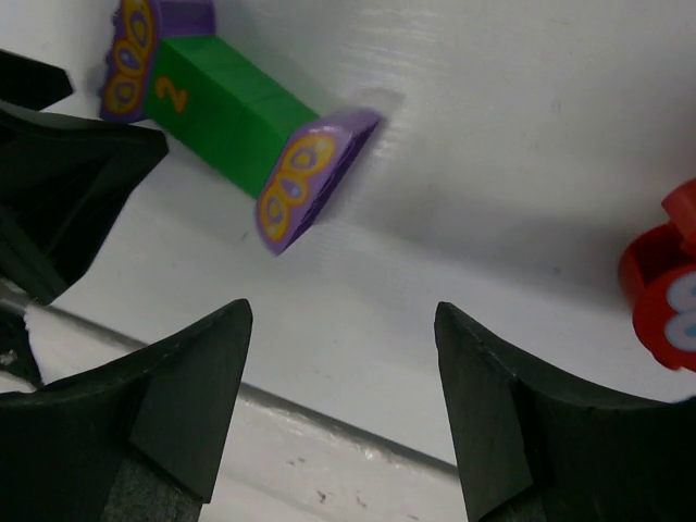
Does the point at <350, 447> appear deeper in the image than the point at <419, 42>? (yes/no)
yes

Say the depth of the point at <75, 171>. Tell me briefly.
The range from the camera to the point at <75, 171> is 0.151 m.

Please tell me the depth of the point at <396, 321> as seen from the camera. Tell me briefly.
In camera coordinates, the point at <396, 321> has a depth of 0.209 m.

